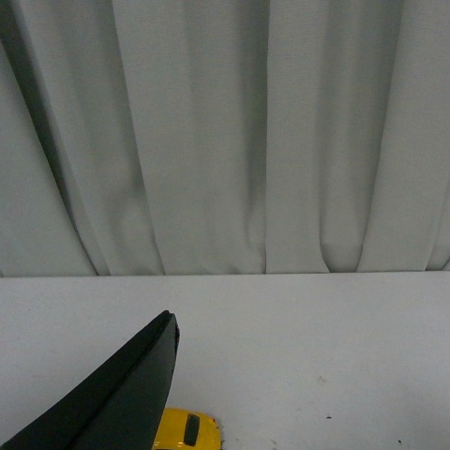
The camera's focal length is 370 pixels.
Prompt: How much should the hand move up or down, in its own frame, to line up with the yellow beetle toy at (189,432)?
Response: 22.8 cm down

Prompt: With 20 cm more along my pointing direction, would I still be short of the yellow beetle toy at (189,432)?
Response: no

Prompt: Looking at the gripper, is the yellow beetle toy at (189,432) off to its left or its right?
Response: left

